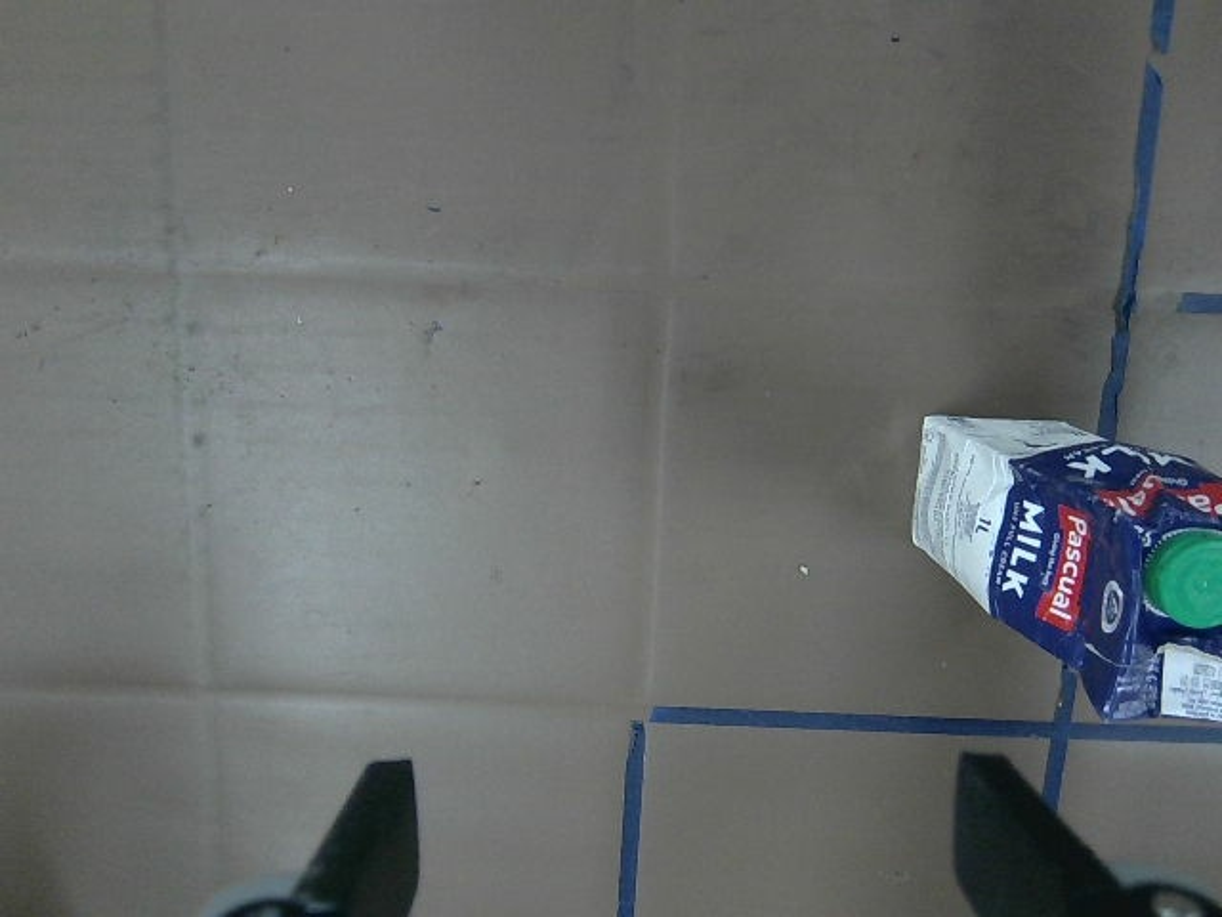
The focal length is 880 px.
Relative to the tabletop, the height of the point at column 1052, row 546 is 14 centimeters.
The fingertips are 32 centimeters off the tabletop.
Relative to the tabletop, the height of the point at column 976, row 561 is 10 centimeters.
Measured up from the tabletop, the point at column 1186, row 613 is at 19 centimeters.
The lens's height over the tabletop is 46 centimeters.
